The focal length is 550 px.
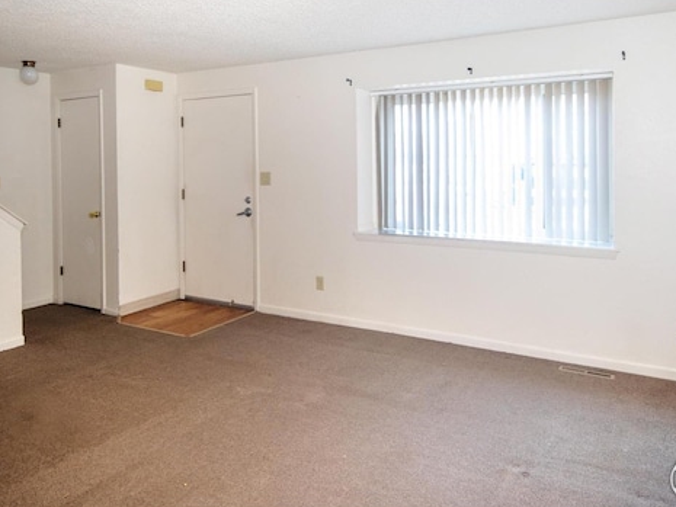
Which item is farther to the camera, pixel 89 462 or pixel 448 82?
pixel 448 82

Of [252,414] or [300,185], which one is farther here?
[300,185]

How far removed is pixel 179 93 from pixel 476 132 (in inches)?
123

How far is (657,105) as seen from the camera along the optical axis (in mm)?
3222

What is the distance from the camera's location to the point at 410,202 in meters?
4.52

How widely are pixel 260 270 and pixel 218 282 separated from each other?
0.56 metres

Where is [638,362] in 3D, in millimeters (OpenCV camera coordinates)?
(1956, 709, 3428)

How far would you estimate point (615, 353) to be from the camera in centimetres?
351

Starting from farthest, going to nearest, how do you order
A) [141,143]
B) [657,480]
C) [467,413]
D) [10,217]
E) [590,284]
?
[141,143] > [10,217] > [590,284] > [467,413] > [657,480]

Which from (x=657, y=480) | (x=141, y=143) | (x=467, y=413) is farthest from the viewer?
(x=141, y=143)

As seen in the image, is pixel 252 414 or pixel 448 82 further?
pixel 448 82

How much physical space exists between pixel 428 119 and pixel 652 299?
210cm

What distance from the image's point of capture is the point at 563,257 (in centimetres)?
365

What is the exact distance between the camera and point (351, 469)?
8.01 feet

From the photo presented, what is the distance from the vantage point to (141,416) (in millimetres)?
3115

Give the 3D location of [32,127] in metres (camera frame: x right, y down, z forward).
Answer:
(-2.96, -1.23, 5.63)

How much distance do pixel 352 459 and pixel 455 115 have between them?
8.88 ft

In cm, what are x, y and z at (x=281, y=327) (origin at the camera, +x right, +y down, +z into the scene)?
(-47, 63, 476)

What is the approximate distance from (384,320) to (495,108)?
1.89 metres

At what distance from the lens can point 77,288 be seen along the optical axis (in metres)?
5.71

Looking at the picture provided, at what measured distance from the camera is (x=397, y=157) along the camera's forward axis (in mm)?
4520

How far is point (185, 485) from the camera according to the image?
2377mm

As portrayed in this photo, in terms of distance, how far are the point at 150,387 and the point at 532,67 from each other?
3.25 metres
